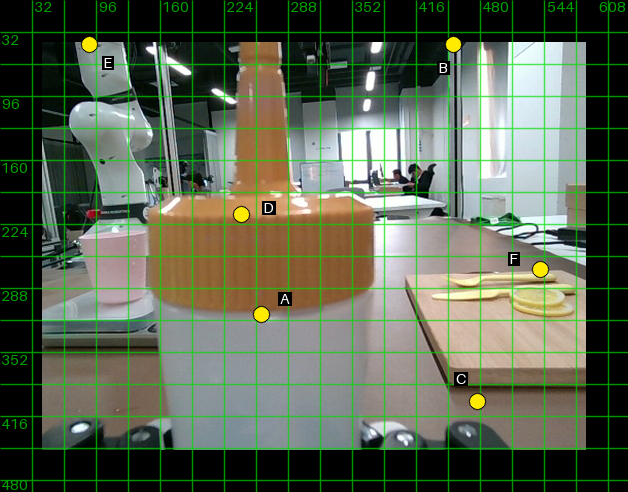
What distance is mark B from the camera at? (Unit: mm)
About 1464 millimetres.
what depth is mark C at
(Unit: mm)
About 294 millimetres.
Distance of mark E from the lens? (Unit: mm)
About 943 millimetres.
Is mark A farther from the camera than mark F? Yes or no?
No.
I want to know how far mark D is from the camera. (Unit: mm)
About 74 millimetres.
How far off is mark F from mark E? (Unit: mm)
About 1088 millimetres.
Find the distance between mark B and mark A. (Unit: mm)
About 1661 millimetres.
